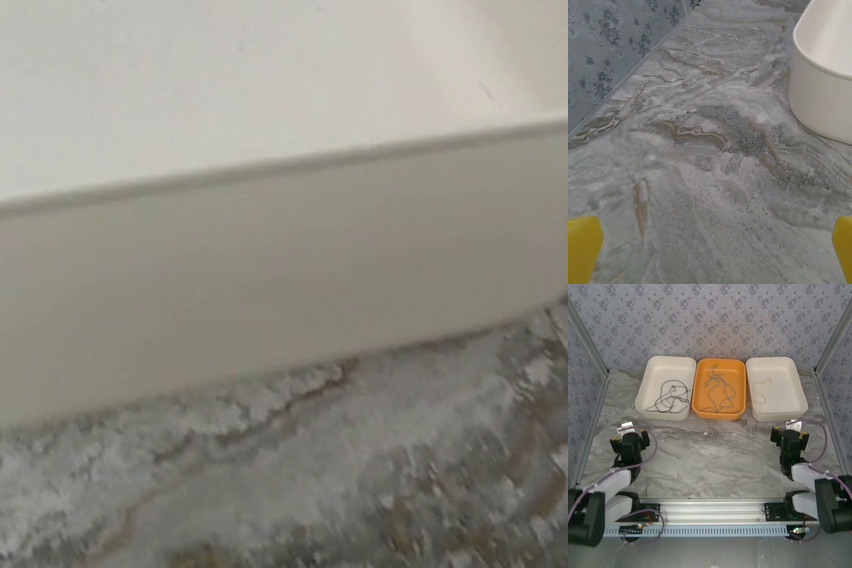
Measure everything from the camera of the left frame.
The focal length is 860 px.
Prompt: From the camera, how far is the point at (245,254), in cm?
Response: about 15.7 centimetres

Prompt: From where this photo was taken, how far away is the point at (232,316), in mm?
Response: about 172 millimetres

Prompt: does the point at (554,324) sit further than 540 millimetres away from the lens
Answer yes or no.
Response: no

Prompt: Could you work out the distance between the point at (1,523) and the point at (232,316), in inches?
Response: about 2.6 inches

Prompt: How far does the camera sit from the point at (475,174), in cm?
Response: about 15.5 centimetres

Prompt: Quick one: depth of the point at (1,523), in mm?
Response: about 183 millimetres

